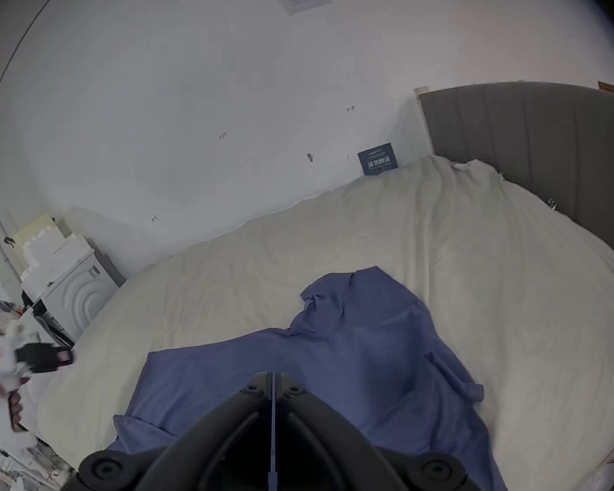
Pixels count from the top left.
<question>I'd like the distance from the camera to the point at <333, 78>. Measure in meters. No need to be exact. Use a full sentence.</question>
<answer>The distance from the camera to the point at <333, 78> is 0.92 m.</answer>
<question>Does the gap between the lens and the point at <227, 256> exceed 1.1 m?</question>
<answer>No.</answer>
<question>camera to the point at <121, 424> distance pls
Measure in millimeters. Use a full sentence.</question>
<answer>The point at <121, 424> lies at roughly 283 mm from the camera.</answer>
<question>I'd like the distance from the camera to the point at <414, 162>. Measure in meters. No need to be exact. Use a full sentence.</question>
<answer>In this image, the depth of the point at <414, 162> is roughly 0.99 m.</answer>
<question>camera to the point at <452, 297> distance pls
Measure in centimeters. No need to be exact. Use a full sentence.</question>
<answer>The distance from the camera to the point at <452, 297> is 33 cm.</answer>
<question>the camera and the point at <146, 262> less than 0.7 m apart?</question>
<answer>No.</answer>
